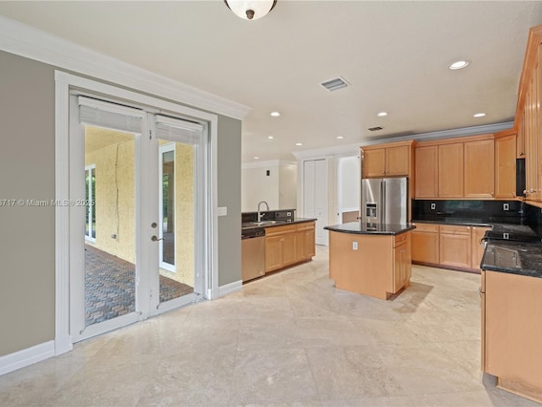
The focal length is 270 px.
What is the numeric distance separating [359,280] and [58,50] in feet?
12.6

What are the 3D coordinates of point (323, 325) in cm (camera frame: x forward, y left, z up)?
(274, -54, -123)

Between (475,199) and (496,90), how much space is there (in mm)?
2270

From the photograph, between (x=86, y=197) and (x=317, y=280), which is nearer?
(x=86, y=197)

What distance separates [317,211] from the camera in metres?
7.13

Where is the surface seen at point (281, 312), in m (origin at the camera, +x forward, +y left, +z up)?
(3.05, -0.12, -1.22)

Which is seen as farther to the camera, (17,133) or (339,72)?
(339,72)

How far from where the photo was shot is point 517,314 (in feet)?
5.59

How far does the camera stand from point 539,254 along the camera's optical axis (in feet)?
6.81

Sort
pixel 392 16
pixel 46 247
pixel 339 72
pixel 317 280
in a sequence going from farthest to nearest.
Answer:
pixel 317 280, pixel 339 72, pixel 46 247, pixel 392 16

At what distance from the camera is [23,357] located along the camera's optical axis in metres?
2.12

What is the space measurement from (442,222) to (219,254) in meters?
3.94

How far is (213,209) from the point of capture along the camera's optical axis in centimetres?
342

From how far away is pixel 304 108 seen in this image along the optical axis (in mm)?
3758

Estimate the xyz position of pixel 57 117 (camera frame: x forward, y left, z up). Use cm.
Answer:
(225, 172, 70)

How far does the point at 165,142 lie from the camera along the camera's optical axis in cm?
313

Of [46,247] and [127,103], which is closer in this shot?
[46,247]

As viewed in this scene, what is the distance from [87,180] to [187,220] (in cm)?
117

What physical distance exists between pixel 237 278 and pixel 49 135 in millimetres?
2576

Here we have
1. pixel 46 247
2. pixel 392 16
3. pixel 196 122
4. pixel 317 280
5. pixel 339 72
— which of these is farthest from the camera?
pixel 317 280

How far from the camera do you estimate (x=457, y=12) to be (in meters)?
1.79

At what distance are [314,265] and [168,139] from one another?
3.40 metres

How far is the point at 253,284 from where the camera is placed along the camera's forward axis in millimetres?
4074
